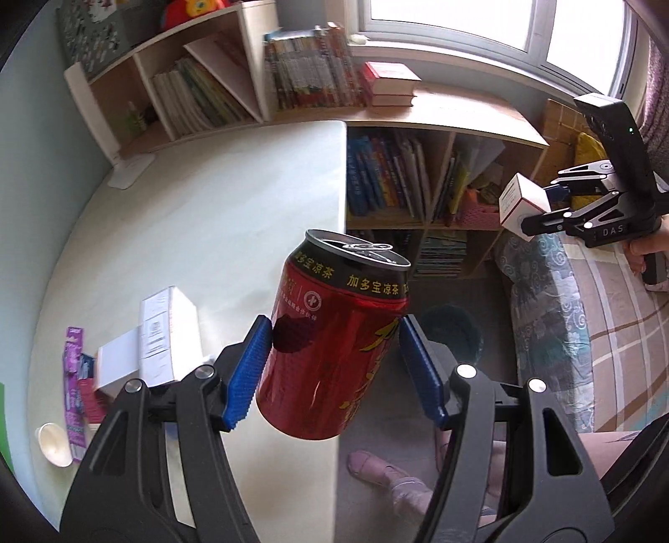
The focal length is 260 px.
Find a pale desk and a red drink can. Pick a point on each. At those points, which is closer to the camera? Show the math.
Pale desk: pixel (218, 217), depth ≈ 34.4 cm
Red drink can: pixel (330, 346), depth ≈ 10.0 cm
Compare the depths: 10.0 < 34.4
Answer: red drink can
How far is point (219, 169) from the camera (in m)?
0.408
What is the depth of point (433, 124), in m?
0.473
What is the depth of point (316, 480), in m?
0.171
